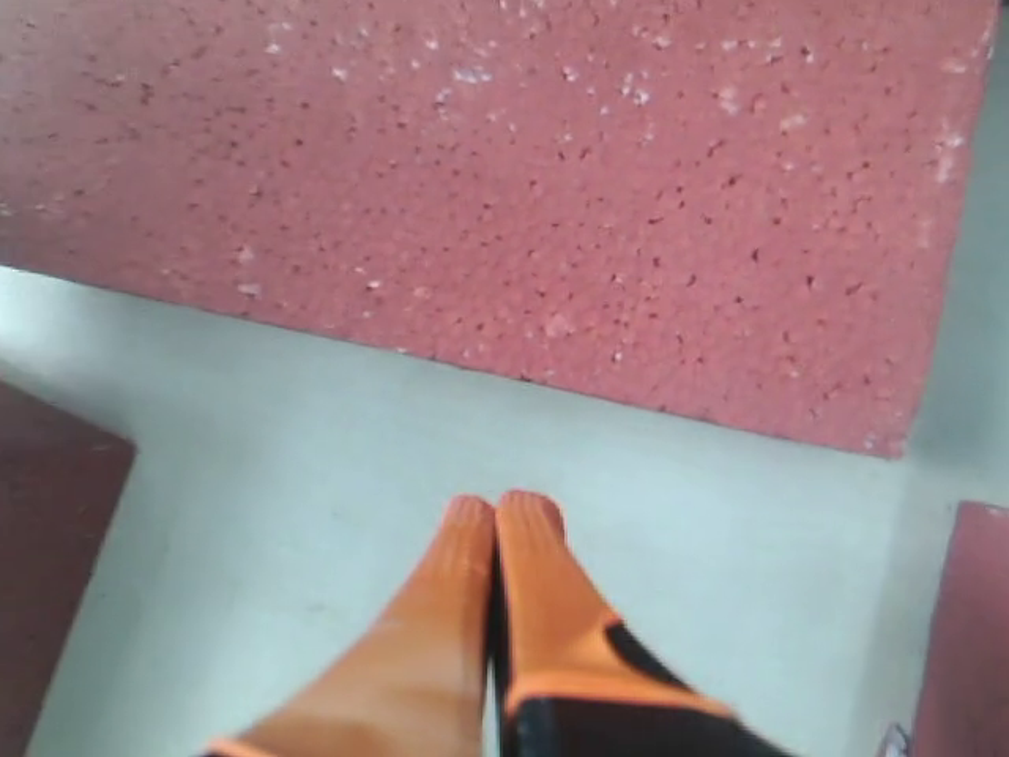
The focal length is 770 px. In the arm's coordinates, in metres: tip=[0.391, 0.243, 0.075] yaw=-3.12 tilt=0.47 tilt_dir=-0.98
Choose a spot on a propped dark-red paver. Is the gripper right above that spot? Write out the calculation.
Propped dark-red paver: at (678, 205)
Where the gripper would land: (583, 478)
Offset right in the picture ≈ 0.025 m
Offset up in the picture ≈ 0.062 m
Picture right, in the arm's axes = (cos(yaw), sin(yaw)) = (cos(-3.12), sin(-3.12)) = (-1.000, -0.022)
Picture up, in the arm's axes = (-sin(yaw), cos(yaw)) = (0.022, -1.000)
Move = offset right × picture right + offset up × picture up = 0.025 × (-1.000, -0.022) + 0.062 × (0.022, -1.000) = (-0.024, -0.063) m
Goal = tip + move = (0.391, 0.243) + (-0.024, -0.063) = (0.367, 0.180) m
Length of the move = √((-0.024)² + (-0.063)²) = 0.067 m
Lined up (within 0.02 m)? 0.067 ≥ 0.02, so no
